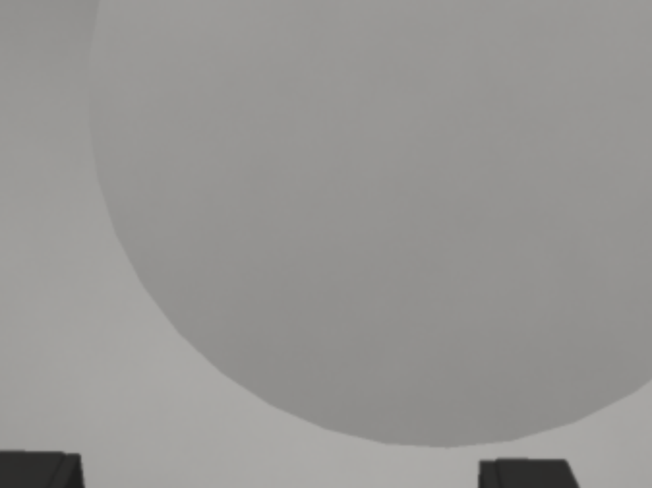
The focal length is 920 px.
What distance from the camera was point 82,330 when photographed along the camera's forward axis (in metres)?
0.15

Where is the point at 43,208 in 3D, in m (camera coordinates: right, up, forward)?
(-0.045, 0.006, 0.148)

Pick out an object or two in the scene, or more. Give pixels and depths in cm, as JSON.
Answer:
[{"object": "plate", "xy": [403, 196], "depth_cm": 13.9}]

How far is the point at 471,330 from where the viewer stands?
0.452 ft

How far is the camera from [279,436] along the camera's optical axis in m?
0.14

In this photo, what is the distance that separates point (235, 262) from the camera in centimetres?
14.5

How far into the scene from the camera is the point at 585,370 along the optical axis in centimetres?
13.4

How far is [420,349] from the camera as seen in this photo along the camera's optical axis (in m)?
0.14

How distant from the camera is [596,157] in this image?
0.437 feet

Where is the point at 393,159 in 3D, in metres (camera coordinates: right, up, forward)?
(0.010, 0.013, 0.140)

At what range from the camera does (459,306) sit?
13.8 centimetres
